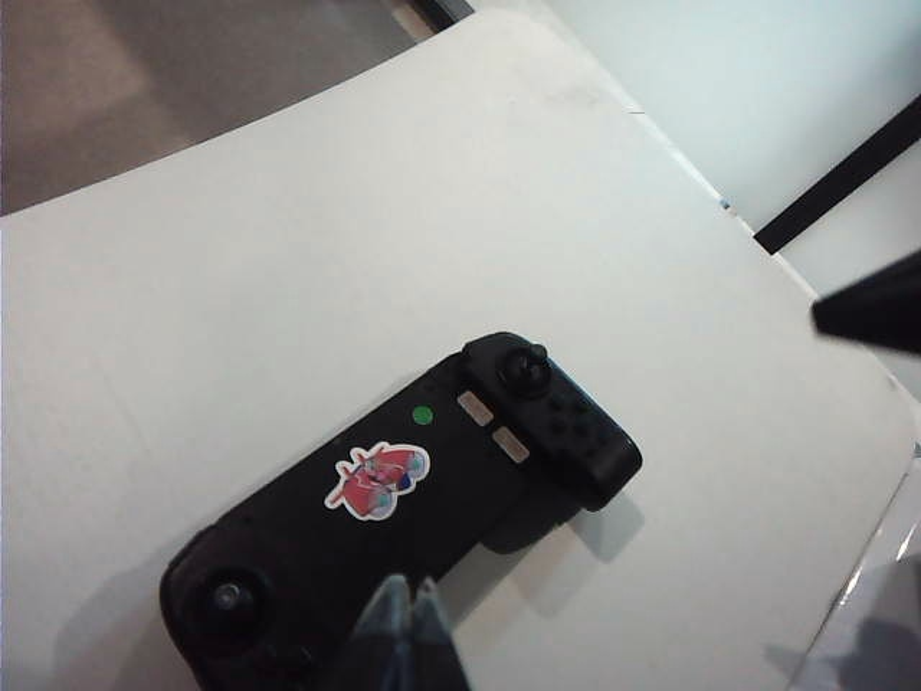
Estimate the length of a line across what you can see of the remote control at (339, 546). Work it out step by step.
Physical span ≈ 20.5 cm
Edges: (177, 647), (584, 394)
Apparent span = √((584 - 177)² + (647 - 394)²) = 479 px
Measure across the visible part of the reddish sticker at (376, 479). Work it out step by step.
Physical span ≈ 3.5 cm
Edges: (336, 467), (413, 490)
Apparent span = √((413 - 336)² + (490 - 467)²) = 80 px
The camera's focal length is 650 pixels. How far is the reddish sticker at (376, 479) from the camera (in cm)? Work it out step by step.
Depth = focal length × physical span / apparent span = 650 × 3.5 / 80 = 28.4 cm
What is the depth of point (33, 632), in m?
0.248
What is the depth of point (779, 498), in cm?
40.3
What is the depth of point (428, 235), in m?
0.403
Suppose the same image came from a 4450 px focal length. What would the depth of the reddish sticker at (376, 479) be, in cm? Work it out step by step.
Depth = focal length × physical span / apparent span = 4450 × 3.5 / 80 = 194.7 cm
